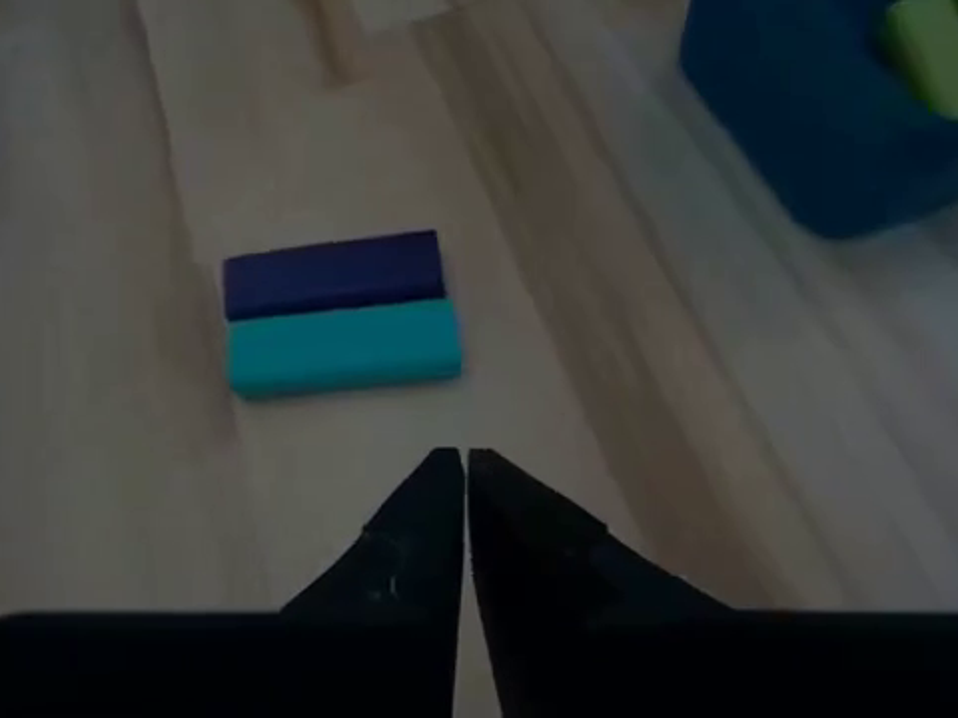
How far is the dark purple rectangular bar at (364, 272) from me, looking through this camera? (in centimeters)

22.4 centimeters

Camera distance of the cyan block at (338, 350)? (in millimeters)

215 millimeters

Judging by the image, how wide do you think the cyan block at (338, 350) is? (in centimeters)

2.6 centimeters

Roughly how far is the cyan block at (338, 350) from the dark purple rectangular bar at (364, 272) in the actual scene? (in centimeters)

3.0 centimeters

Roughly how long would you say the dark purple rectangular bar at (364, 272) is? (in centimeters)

7.4 centimeters

